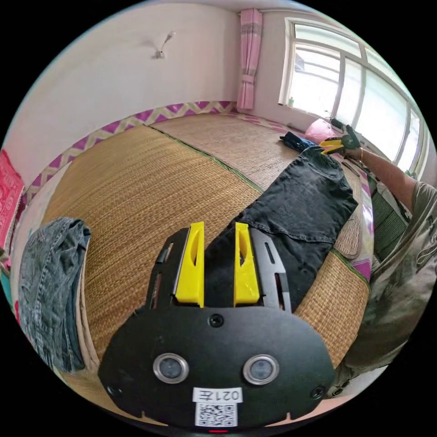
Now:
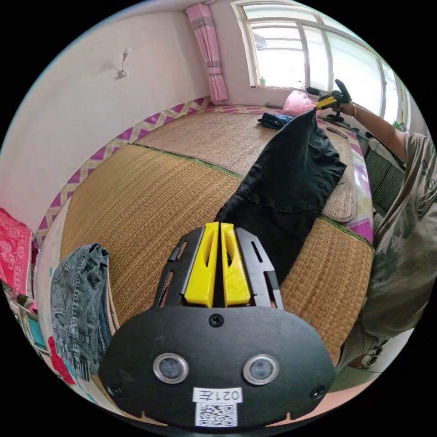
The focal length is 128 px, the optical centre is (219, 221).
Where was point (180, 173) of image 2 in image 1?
[194, 167]
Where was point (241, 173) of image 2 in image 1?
[259, 184]
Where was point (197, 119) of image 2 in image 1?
[219, 120]
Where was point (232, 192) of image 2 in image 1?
[248, 202]
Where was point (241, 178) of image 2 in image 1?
[259, 190]
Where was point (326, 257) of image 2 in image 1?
[332, 292]
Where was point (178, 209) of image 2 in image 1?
[185, 205]
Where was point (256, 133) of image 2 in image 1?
[277, 149]
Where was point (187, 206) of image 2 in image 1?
[195, 205]
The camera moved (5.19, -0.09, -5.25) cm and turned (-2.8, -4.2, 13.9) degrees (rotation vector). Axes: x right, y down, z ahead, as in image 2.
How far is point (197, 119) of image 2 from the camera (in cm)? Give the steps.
Match in image 1: (219, 120)
Lens distortion: too large to triangulate
Estimated depth ≈ 120.2 cm
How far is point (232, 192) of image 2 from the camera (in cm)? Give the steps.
Match in image 1: (248, 202)
Lens distortion: small
Without the rotation = (248, 202) rotated by (2.8, 4.2, -13.9) degrees = (252, 187)
Parallax in x = 252 - 232 = 20 px
Pixels from centre = 252 - 219 = 33 px
Depth = (focal length · move right - pixels from centre · move ahead) / parallax = (128 · 5.19 - 33 · (-5.25)) / 20 = (664.32 - (-173.25)) / 20 = 837.57 / 20 = 41.9 cm
